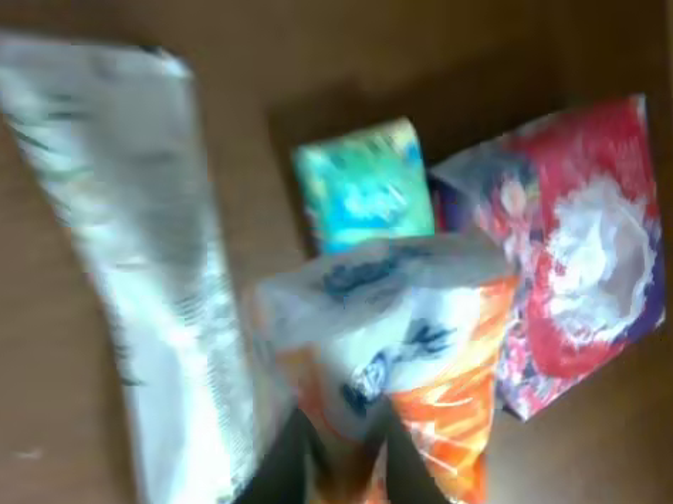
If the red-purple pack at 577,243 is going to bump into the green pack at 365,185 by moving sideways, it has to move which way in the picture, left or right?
Left
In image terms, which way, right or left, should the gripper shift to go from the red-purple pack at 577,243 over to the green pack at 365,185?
Left
